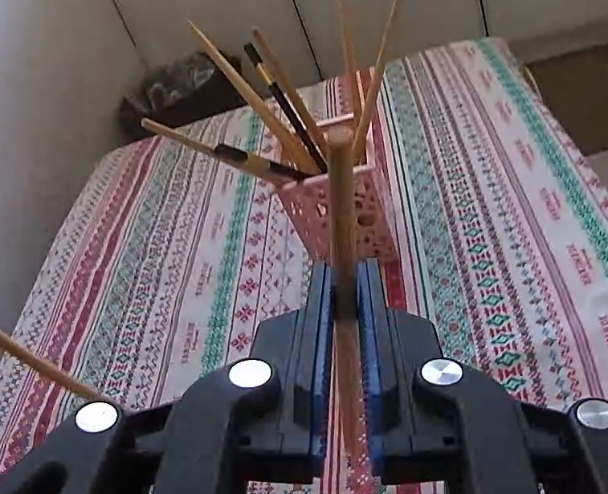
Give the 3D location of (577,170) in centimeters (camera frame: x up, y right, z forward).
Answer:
(6.0, 24.0, 38.5)

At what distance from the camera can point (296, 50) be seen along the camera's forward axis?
1.056m

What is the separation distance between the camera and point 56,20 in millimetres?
786

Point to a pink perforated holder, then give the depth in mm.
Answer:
[373,215], 361 mm

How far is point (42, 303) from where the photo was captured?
512 millimetres

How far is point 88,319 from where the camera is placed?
0.472 metres

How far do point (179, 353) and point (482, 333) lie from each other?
242 mm

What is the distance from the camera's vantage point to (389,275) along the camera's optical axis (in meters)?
0.389

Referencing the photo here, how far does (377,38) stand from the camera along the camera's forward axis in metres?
1.025

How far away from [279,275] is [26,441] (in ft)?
0.947

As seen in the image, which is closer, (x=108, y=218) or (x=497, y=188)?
(x=497, y=188)

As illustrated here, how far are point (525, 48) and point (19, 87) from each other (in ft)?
3.529

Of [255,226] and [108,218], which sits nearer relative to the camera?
[255,226]

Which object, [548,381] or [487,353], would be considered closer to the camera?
[548,381]

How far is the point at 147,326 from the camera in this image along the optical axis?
0.441 meters

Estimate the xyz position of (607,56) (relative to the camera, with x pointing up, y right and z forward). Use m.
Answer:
(0.434, 0.733, 0.965)

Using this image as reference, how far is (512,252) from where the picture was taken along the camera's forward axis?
0.357m

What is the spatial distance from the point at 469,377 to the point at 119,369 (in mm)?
399
